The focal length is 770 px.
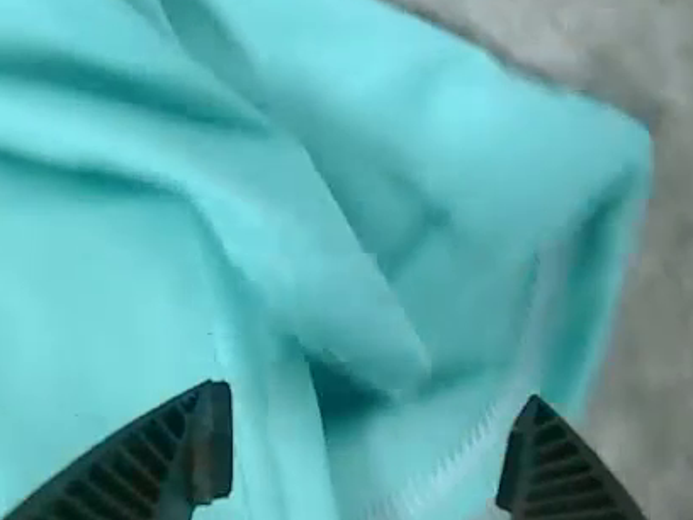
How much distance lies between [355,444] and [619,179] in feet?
0.263

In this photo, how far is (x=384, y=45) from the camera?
159 millimetres

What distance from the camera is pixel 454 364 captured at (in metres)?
0.179

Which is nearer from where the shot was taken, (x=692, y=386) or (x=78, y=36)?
(x=78, y=36)

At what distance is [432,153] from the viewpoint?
0.548 ft

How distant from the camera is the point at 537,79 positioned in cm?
16.3

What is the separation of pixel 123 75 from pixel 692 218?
0.124m

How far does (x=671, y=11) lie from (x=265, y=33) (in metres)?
0.080

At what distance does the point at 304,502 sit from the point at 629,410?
0.264 ft

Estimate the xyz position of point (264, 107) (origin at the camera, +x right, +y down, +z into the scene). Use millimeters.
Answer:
(-17, -32, 163)

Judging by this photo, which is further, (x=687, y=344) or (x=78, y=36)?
(x=687, y=344)

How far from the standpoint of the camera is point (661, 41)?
0.536 ft

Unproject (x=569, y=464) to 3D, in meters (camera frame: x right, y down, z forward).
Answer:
(0.030, 0.028, 0.108)

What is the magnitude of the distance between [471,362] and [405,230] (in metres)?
0.034

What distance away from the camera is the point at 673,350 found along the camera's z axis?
0.613 ft

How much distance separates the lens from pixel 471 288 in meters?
0.175

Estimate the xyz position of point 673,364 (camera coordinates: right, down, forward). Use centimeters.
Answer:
(7.5, 2.4, 18.8)

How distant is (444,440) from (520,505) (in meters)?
0.077

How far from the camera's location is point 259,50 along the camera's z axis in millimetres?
160

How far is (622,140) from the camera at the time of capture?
168 mm
